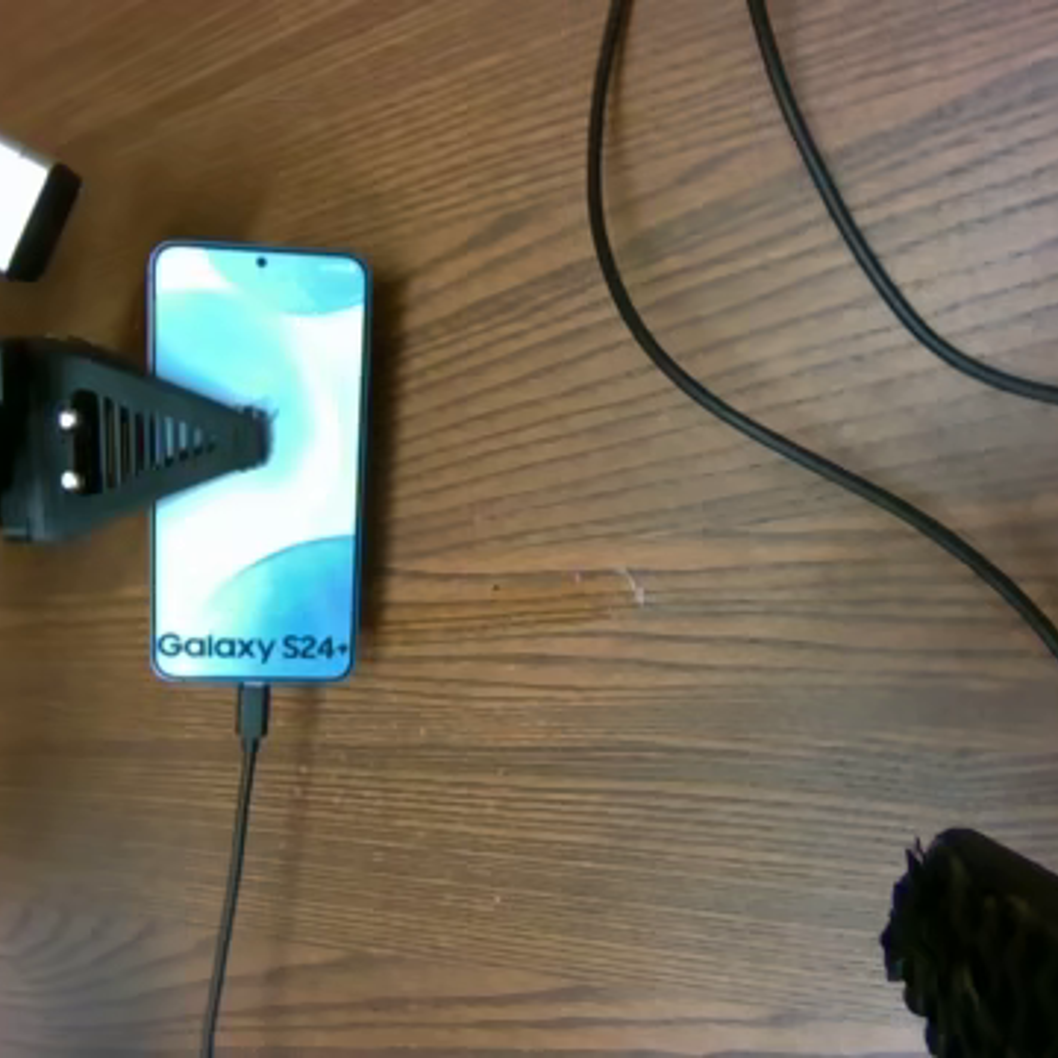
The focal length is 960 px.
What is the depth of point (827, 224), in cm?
28.9
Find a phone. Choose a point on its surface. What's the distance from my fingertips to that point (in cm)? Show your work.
Where the fingertips would meet: at (456, 876), depth ≈ 9.5 cm
Phone: at (254, 307), depth ≈ 33.7 cm
Forward = object depth − fingertip depth = 33.7 − 9.5 = 24.2 cm
Right of the fingertips ≈ -7.2 cm
Down from the fingertips ≈ -11.2 cm
Straight-line distance = √(forward² + right² + down²) = √(24.2² + (-7.2)² + (-11.2)²) = 27.6 cm
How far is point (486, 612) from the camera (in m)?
0.36
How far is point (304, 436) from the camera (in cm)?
34.7
